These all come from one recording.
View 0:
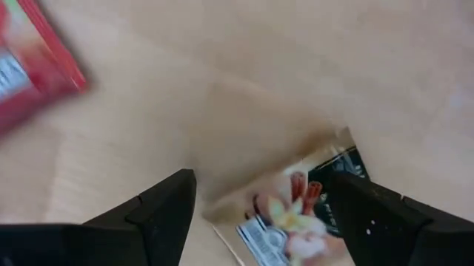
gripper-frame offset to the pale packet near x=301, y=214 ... Right 2.0 cm, down 2.2 cm, back 0.1 cm.
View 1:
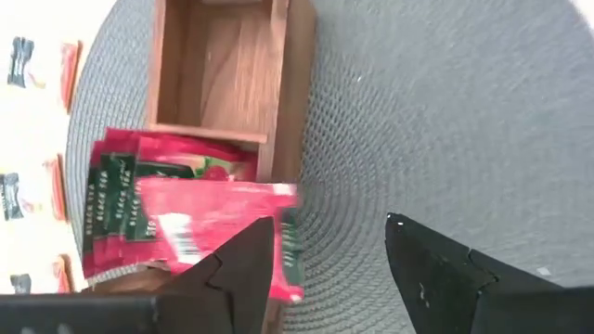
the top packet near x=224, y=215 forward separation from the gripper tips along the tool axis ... 2.4 cm.
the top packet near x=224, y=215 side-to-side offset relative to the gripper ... Left 4.4 cm.
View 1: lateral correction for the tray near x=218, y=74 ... Left.
